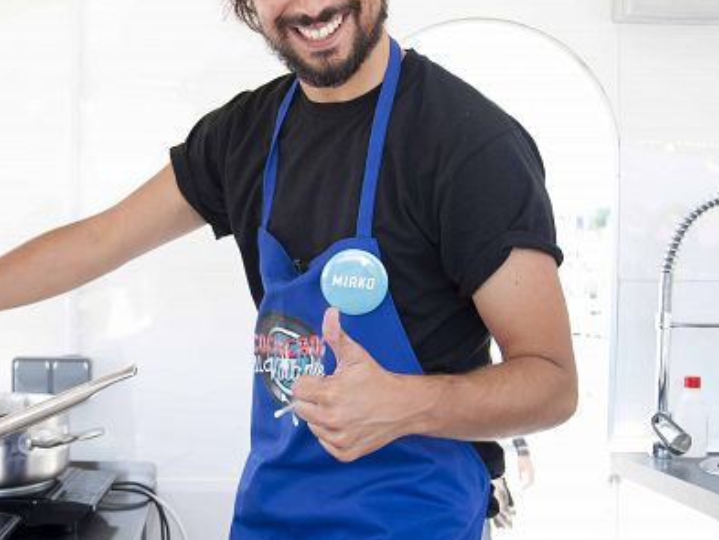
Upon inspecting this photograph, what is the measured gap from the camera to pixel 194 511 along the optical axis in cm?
213

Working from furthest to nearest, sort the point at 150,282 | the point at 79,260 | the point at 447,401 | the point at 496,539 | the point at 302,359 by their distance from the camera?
1. the point at 496,539
2. the point at 150,282
3. the point at 79,260
4. the point at 302,359
5. the point at 447,401

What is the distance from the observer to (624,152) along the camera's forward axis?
2307 millimetres

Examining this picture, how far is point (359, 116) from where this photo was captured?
1394 millimetres

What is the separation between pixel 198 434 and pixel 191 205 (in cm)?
71

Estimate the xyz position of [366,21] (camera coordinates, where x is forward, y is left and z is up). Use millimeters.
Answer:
(1359, -7, 321)

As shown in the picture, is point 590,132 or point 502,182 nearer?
point 502,182

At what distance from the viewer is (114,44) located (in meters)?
2.15

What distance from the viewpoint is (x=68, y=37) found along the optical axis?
83.6 inches

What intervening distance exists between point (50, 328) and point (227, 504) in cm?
53

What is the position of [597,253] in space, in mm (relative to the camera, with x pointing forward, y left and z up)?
(2674, -583, 39)

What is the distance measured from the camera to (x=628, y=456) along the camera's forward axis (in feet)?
7.35

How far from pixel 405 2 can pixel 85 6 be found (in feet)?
2.22

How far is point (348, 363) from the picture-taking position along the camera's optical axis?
104 centimetres

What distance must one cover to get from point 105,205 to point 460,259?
3.67 feet

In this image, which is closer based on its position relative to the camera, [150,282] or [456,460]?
[456,460]

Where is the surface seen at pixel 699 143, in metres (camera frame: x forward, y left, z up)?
(2.34, -0.72, 0.27)

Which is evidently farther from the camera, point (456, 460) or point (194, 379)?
point (194, 379)

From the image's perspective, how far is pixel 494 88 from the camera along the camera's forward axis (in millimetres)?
3040

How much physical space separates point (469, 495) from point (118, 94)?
1.26 m

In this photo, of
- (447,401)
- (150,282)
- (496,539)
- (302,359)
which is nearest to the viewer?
(447,401)

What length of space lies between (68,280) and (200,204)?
248 mm

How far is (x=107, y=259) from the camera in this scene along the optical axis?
161 centimetres
